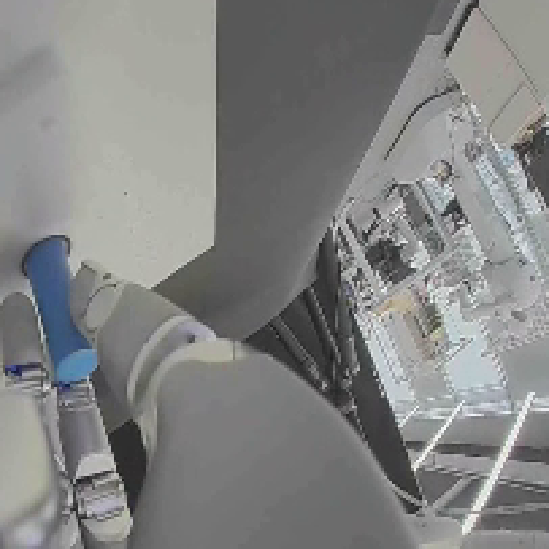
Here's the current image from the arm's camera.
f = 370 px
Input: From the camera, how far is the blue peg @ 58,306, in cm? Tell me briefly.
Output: I'd estimate 10.6 centimetres.
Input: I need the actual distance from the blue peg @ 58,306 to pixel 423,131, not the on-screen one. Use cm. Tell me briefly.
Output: I get 229.7 centimetres.
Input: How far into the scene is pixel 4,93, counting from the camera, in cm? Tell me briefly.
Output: Looks like 7.1 centimetres.
